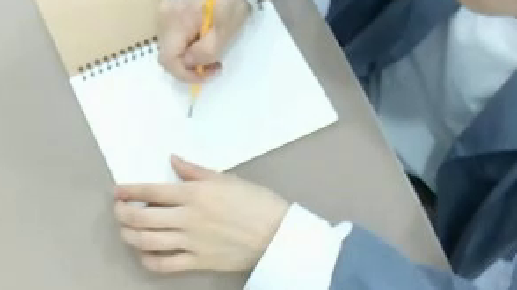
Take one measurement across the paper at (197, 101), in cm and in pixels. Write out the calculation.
Actual span ≈ 20.6 cm
Edge pixels: (98, 143), (300, 58)
Span in the image = √((300 - 98)² + (143 - 58)²) = 219 px
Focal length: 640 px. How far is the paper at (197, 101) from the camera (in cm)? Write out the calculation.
Distance from the camera = focal length · actual span / span in the image = 640 · 20.6 / 219 = 60.2 cm
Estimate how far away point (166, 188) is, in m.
0.505
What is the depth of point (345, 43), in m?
0.729
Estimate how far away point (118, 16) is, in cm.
59.3
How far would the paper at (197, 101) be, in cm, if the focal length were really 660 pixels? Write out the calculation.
Distance from the camera = focal length · actual span / span in the image = 660 · 20.6 / 219 = 62.1 cm
